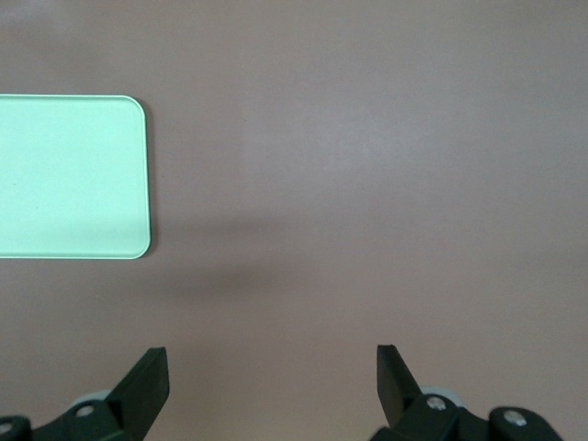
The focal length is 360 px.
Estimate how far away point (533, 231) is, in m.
0.59
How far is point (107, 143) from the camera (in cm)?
57.6
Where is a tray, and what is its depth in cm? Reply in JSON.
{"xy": [74, 187], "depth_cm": 58.4}
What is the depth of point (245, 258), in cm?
60.1
